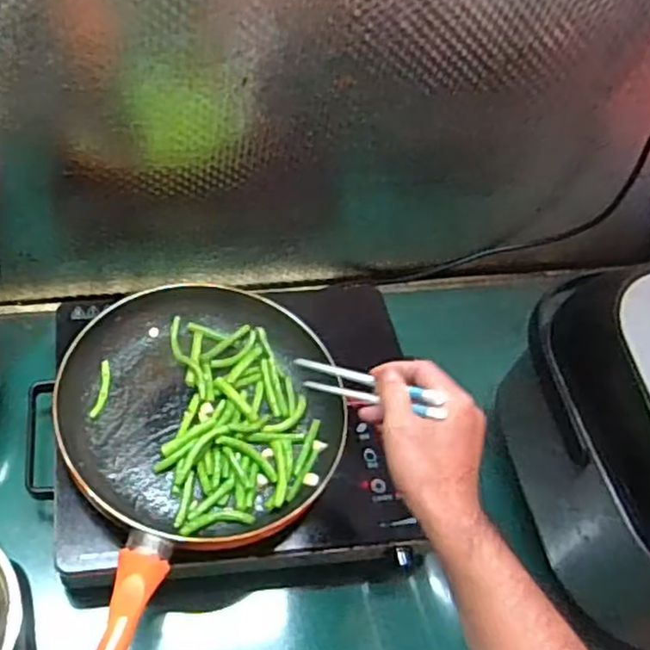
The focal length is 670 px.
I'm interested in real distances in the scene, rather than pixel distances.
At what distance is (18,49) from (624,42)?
61.2 centimetres

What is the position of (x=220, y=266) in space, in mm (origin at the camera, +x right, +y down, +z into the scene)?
(-145, -77, 879)

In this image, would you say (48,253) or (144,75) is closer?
(144,75)

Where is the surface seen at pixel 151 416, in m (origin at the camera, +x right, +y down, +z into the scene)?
(-0.185, 0.096, 0.673)

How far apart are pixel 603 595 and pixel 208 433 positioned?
1.284 ft

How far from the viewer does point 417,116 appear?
77.0cm

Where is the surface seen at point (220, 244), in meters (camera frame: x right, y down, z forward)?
(-0.140, -0.101, 0.847)

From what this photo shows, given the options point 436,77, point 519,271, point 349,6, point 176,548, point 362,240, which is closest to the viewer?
point 176,548

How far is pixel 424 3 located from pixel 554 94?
0.725 ft

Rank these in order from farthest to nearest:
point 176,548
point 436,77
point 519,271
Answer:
point 519,271 → point 436,77 → point 176,548

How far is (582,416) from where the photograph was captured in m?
0.65

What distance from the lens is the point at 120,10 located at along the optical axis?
56.9 centimetres

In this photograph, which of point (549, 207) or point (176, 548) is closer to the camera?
point (176, 548)

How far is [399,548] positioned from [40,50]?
1.905ft

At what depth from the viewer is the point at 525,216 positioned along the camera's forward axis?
0.98 metres

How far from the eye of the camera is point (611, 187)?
948mm

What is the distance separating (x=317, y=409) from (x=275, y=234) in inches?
10.14

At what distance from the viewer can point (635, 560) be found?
24.15 inches

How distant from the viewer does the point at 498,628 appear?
0.44 metres

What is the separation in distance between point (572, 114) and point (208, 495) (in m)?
0.60

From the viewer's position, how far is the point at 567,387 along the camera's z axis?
2.203 feet

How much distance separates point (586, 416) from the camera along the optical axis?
0.65m
